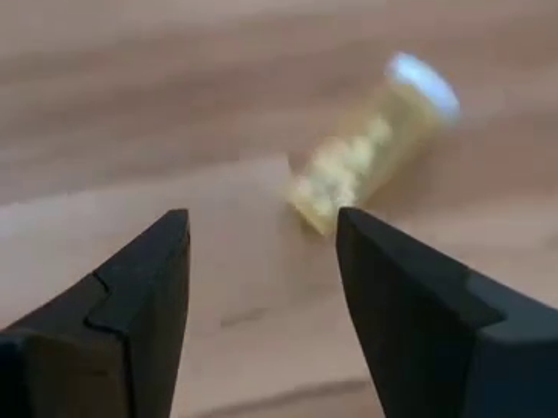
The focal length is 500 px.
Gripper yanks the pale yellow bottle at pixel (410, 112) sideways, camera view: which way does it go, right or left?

left

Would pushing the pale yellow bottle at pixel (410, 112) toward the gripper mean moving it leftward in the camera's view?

yes

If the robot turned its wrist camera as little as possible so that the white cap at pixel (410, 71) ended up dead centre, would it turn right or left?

right

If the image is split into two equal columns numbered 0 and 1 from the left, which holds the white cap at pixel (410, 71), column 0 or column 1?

column 1

